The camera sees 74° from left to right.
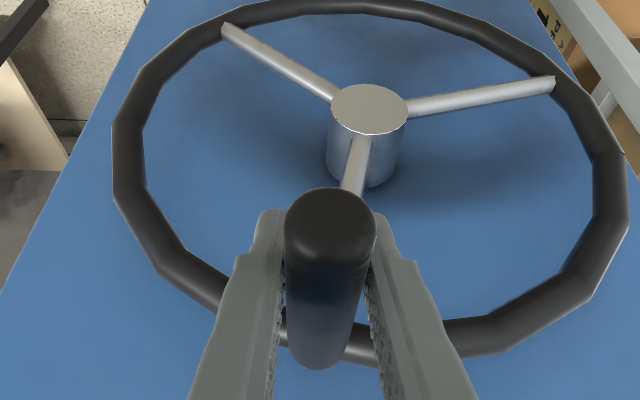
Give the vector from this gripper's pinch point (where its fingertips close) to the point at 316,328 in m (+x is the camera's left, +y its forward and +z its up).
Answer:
(0.002, -0.027, -0.031)

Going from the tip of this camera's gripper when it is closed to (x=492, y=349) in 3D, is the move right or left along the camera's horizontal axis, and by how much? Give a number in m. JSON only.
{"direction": "right", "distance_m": 0.072}

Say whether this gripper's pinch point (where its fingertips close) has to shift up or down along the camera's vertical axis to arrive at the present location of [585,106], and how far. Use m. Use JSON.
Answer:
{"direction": "up", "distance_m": 0.074}

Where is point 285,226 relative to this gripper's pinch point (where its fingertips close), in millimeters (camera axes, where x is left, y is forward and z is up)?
(10, -54, 5)

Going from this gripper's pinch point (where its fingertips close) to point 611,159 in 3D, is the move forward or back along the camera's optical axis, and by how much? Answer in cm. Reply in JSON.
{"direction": "forward", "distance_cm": 8.2}

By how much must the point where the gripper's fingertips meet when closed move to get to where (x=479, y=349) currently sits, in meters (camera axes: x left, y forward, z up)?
(-0.066, 0.012, -0.052)

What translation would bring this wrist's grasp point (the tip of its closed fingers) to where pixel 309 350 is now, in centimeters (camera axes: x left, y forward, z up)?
(0.5, -0.9, -4.5)

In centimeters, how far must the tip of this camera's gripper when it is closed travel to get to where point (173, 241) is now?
7.9

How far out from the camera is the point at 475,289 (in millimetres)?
252

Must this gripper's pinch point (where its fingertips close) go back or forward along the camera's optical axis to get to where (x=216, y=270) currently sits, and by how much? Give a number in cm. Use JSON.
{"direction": "forward", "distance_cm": 2.7}

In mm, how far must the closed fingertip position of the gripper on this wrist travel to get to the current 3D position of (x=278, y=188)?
130

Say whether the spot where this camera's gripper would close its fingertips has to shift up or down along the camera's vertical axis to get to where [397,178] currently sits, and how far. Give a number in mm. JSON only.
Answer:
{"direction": "up", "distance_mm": 27}

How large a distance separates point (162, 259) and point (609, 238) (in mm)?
219

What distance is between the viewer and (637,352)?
0.23 m

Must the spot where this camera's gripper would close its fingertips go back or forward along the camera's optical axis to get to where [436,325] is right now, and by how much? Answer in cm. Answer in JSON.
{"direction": "back", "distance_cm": 6.7}

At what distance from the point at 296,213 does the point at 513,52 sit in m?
0.29

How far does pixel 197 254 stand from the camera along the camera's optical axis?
25.8 cm

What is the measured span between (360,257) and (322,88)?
195 mm

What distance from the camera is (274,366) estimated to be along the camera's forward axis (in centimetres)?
10.0

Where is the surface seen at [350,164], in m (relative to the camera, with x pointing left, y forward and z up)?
(-0.017, 0.241, 0.020)
